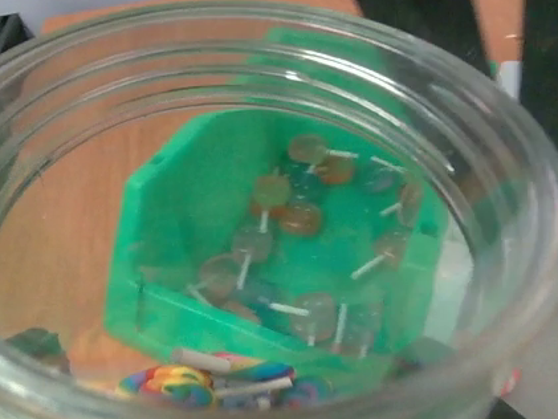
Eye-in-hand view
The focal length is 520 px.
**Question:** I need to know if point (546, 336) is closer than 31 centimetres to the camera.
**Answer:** Yes.

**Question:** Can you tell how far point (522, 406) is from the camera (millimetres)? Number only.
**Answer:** 81

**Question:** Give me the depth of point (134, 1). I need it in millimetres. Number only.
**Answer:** 604

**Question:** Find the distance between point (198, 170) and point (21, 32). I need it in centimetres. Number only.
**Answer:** 47.3

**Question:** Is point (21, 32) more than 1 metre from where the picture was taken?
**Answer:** No.

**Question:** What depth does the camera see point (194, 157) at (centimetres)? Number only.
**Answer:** 23.2

